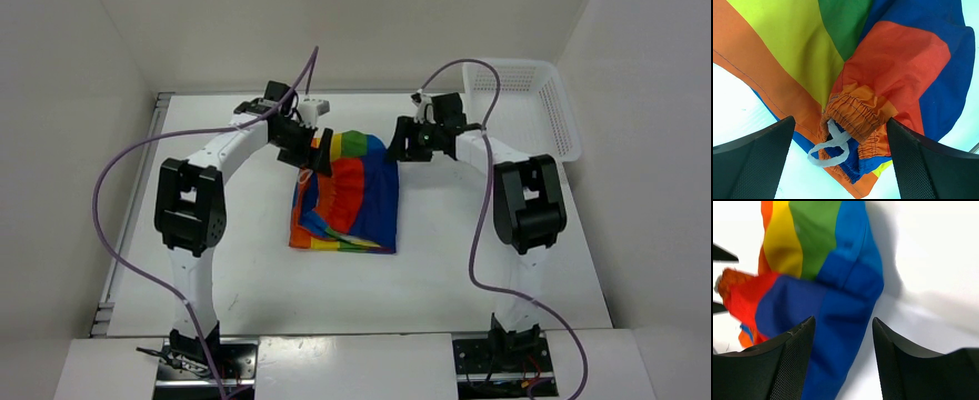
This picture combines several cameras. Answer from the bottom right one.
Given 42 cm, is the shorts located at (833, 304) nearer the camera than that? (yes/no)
yes
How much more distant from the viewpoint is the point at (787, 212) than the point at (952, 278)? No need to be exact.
about 5 cm
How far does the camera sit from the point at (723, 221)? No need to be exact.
about 39 cm
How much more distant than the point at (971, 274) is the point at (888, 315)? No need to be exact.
about 5 cm
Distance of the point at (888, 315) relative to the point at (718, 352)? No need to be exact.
about 59 cm
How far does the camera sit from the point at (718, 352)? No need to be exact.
about 52 cm
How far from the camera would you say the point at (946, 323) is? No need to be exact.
about 16 cm
